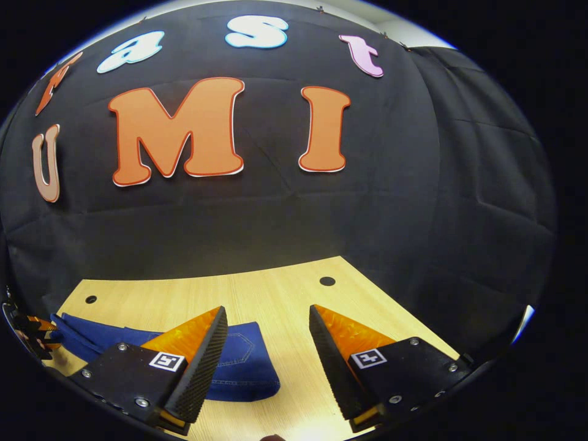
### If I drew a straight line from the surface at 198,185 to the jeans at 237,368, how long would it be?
About 49.6 centimetres.

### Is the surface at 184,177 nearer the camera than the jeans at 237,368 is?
No.

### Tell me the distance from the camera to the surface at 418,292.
About 64.5 centimetres.

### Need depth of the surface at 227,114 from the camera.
About 38.5 centimetres.

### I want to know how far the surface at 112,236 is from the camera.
About 40.3 centimetres.

